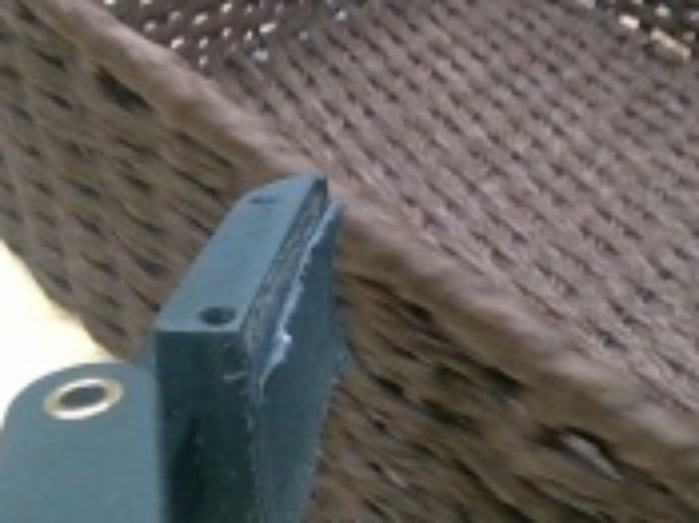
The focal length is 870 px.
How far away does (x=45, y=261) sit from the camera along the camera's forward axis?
0.260m

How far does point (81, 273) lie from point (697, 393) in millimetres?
175

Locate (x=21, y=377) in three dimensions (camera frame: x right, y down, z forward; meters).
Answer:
(-0.089, 0.031, 0.251)

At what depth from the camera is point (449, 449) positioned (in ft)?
0.456

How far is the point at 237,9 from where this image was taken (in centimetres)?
34.3

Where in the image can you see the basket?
(557,113)

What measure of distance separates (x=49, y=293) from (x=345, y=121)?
0.399 ft

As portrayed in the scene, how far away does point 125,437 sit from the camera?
0.067 m

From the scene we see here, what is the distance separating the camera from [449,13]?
37.8 cm

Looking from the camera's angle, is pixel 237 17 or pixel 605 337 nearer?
pixel 605 337

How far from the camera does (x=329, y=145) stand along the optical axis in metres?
0.319

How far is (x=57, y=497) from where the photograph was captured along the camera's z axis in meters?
0.061

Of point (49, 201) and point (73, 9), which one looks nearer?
point (73, 9)

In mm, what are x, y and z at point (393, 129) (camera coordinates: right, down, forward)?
(17, -50, 323)

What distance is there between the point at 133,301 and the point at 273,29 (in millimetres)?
171

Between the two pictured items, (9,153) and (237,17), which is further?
(237,17)

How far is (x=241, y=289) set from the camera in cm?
8.0

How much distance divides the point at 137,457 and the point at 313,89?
0.287 metres
